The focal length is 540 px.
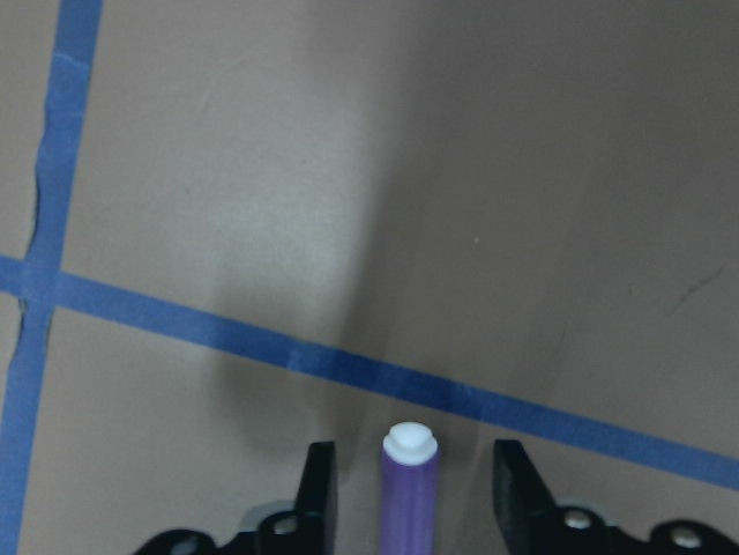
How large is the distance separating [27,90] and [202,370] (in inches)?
3.32

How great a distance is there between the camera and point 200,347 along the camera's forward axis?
0.494ft

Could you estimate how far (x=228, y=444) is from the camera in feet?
0.520

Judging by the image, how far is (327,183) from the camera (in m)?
0.140

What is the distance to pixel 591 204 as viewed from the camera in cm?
14.1

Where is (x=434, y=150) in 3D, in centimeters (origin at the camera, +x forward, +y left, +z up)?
(13.8, -1.6, 3.3)

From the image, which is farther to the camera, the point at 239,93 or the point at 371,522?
the point at 371,522

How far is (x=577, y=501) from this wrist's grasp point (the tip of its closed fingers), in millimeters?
52

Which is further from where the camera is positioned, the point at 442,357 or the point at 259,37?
the point at 442,357

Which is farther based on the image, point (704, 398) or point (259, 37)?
point (704, 398)

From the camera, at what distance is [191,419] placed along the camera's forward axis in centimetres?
15.6

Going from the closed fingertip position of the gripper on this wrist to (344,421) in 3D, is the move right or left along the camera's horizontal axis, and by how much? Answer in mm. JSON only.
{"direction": "left", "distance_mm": 21}

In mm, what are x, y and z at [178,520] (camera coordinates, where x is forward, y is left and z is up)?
(165, 60, -74)

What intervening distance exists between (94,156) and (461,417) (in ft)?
0.403

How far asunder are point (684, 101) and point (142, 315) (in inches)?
6.02

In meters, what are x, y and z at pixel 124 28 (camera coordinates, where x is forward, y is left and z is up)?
(0.130, 0.060, 0.061)

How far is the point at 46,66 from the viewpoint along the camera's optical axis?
132mm

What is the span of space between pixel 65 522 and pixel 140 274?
0.085 metres

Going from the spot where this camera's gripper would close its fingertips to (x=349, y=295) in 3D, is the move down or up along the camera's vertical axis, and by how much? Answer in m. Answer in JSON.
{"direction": "up", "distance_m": 0.053}

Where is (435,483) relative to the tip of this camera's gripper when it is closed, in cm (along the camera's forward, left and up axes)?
(-0.5, -0.6, -0.2)

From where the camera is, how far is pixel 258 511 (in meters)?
0.164

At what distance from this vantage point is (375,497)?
0.536 feet

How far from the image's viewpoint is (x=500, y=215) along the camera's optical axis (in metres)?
0.142

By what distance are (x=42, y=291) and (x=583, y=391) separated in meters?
0.154

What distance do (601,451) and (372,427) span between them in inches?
2.71
